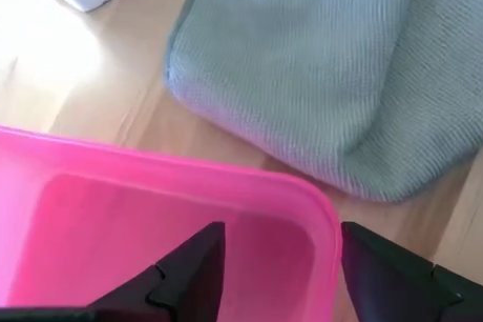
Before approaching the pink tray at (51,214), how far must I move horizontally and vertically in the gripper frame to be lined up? 0.129 meters left, 0.030 meters down.
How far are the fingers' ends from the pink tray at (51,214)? 0.154 meters.
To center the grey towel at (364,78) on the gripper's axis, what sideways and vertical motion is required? 0.041 meters right, 0.046 meters up.
